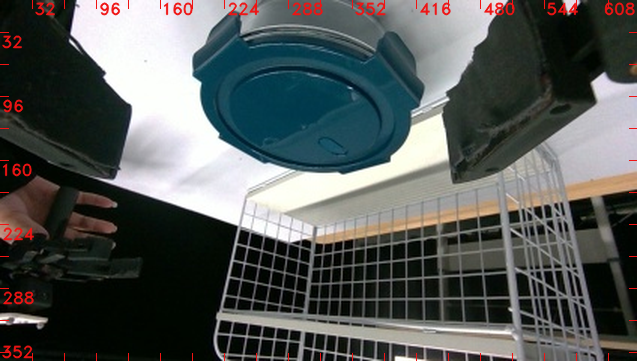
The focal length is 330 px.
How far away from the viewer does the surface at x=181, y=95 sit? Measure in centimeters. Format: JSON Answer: {"answer_cm": 33.5}
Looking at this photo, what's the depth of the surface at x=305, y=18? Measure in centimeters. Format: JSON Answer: {"answer_cm": 18.9}
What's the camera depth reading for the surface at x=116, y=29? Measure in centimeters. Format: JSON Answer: {"answer_cm": 26.5}
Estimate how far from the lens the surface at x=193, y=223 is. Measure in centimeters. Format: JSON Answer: {"answer_cm": 77.1}
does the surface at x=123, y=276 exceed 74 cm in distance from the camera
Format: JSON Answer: {"answer": false}
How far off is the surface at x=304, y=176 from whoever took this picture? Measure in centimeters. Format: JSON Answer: {"answer_cm": 44.1}
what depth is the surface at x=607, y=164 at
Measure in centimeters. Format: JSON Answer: {"answer_cm": 34.2}
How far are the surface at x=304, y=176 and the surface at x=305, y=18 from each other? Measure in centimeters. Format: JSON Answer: {"answer_cm": 26.8}
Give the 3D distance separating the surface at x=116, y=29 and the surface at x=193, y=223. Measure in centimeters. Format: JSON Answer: {"answer_cm": 56.9}
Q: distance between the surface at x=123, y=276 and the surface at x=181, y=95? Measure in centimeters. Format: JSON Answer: {"answer_cm": 26.5}
